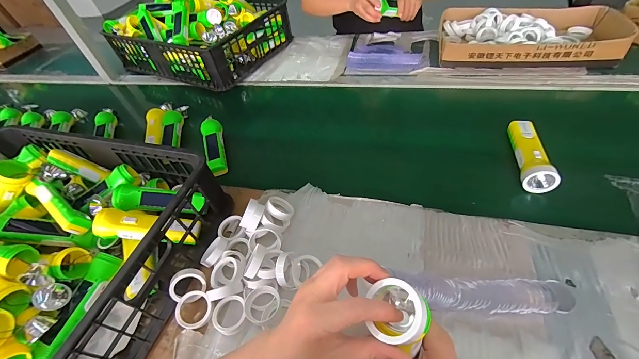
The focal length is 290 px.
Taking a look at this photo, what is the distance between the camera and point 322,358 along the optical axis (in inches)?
9.92

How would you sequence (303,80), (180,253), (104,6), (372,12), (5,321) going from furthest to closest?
(104,6)
(303,80)
(372,12)
(180,253)
(5,321)

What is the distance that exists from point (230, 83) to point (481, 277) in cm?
75.9

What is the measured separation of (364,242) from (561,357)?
0.28 metres

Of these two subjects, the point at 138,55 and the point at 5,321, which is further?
the point at 138,55

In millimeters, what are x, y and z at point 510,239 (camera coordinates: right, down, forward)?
(299, 93, 454)

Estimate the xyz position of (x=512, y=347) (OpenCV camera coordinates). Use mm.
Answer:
(246, 214, 370)

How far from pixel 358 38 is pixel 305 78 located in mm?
236

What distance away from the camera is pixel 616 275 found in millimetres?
402

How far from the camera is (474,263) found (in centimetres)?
43.9

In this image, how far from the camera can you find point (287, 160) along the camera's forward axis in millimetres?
840

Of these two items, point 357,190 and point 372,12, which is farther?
point 357,190

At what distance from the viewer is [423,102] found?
835mm

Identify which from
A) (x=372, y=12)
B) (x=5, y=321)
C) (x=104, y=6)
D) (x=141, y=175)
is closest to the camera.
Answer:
(x=5, y=321)

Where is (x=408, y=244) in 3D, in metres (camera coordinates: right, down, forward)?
(0.145, 0.106, 0.473)

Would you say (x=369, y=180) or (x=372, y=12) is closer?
(x=372, y=12)

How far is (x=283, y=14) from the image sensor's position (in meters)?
0.87

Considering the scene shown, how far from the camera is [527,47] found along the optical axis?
0.64 meters

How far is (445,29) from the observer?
775 mm

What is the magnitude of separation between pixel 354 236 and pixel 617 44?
2.146ft

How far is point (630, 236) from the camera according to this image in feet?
1.41

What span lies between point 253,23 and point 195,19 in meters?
0.18

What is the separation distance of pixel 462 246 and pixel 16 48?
56.29 inches
